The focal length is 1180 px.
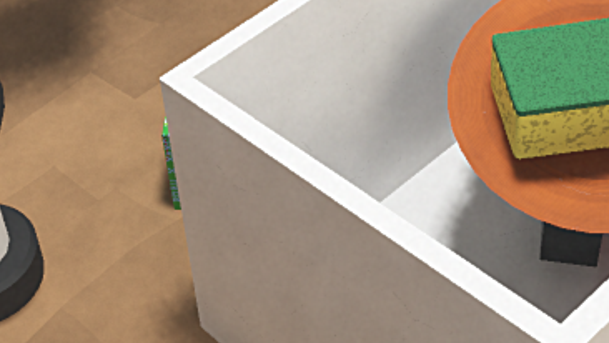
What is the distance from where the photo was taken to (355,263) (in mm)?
590

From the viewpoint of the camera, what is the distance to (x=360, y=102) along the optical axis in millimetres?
774

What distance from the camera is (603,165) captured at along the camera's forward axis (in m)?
0.704

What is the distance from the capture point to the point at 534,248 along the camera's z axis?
32.58 inches

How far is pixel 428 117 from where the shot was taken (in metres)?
0.851
